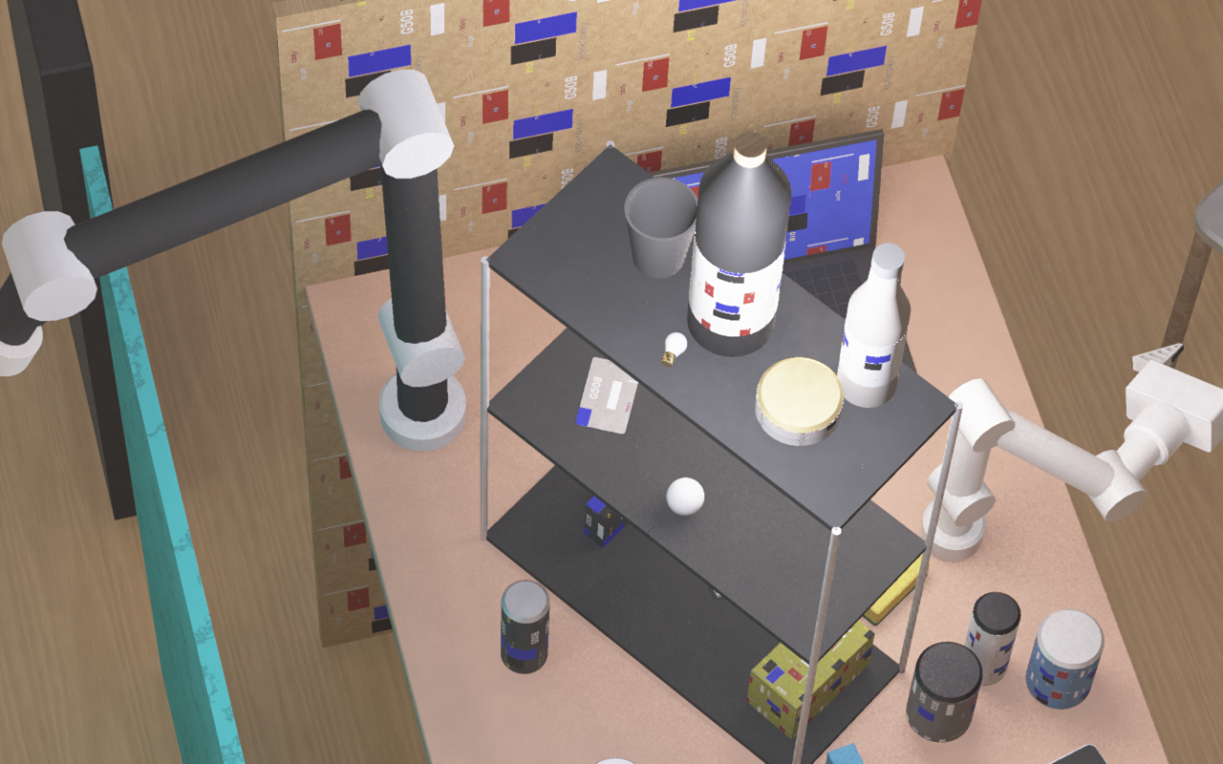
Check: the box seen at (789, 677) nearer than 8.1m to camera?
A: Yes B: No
A

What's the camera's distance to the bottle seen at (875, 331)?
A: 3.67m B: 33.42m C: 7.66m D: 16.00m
A

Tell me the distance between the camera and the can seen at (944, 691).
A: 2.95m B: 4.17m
B

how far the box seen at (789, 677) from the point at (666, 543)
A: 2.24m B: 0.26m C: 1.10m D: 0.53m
B

